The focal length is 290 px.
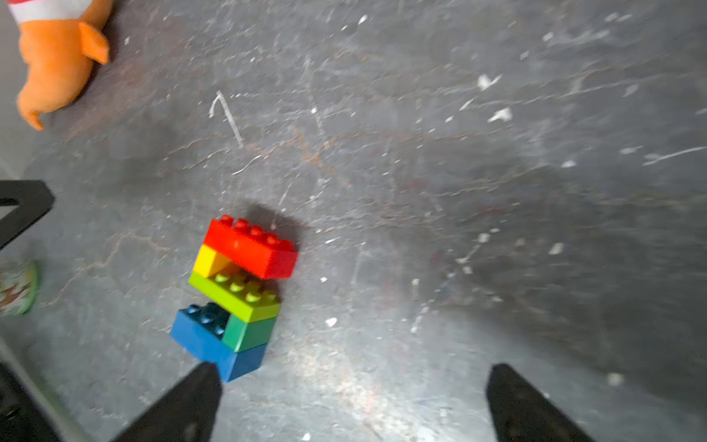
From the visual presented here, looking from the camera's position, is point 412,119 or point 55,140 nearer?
point 412,119

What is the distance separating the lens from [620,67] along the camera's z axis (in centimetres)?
15.4

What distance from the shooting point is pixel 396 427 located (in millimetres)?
177

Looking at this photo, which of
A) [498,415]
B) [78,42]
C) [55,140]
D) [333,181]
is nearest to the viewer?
[498,415]

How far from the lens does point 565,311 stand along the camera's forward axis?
5.97 inches

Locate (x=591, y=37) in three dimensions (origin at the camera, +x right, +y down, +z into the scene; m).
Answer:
(0.137, -0.099, 0.162)

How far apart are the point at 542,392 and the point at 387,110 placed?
181 millimetres

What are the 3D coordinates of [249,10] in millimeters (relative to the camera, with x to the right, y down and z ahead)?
(-102, -192, 281)

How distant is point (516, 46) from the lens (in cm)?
17.7

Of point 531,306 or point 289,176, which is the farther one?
point 289,176

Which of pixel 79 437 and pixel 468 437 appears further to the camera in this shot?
pixel 79 437

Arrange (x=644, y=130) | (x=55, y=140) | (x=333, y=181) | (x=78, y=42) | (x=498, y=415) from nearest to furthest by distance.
(x=498, y=415) → (x=644, y=130) → (x=333, y=181) → (x=78, y=42) → (x=55, y=140)

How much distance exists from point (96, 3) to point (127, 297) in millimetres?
333

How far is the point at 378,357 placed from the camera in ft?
0.612

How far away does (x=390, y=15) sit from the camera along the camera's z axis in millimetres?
217

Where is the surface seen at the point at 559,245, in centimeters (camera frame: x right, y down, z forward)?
(11.1, 1.2, 15.6)

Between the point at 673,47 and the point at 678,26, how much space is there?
0.011 m

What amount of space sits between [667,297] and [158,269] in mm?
358

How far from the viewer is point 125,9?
0.375 metres

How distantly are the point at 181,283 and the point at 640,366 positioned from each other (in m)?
0.314

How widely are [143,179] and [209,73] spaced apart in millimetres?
123

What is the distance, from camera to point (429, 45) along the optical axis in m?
0.201

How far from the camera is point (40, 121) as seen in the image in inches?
16.54
